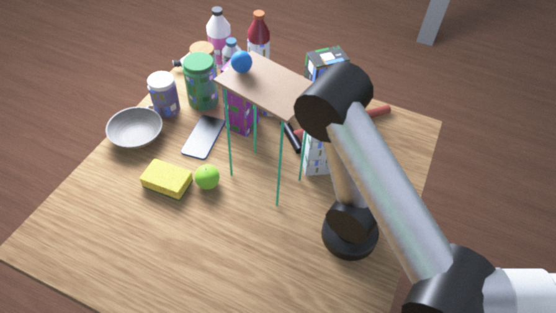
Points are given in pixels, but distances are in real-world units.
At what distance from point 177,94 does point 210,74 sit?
0.115 metres

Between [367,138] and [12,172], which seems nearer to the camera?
[367,138]

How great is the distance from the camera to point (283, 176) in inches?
41.80

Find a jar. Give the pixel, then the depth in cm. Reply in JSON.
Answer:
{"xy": [164, 94], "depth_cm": 109.7}

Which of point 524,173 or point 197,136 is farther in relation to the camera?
point 524,173

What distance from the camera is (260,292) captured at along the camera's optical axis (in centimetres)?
87.0

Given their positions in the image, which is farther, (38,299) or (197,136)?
(38,299)

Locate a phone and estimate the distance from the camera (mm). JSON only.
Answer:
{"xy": [203, 137], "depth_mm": 1122}

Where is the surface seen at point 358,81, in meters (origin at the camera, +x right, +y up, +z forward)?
(0.132, 0.123, 0.683)

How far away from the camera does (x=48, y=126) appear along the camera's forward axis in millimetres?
2133

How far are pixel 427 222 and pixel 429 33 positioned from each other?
7.715ft

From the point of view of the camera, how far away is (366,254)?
0.912m

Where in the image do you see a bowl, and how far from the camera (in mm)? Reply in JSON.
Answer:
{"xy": [134, 127], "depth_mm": 1140}

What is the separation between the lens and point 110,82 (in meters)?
2.359

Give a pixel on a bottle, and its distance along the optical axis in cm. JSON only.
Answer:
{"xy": [218, 33], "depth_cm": 121.5}

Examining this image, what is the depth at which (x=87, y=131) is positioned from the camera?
2.120 metres

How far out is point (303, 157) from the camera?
980 mm

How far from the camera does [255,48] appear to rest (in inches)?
47.59

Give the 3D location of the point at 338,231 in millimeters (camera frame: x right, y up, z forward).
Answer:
(127, -158, 871)

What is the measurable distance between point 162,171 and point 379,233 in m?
0.538

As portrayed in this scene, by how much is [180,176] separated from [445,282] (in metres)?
0.656
